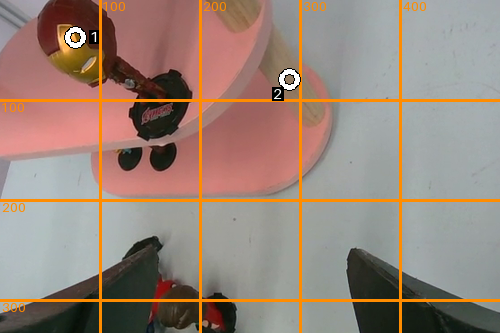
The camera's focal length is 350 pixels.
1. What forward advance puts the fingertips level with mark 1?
0.122 meters
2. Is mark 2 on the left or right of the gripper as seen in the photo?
Right
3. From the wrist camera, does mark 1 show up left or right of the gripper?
Left
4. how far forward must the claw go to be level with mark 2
0.214 meters
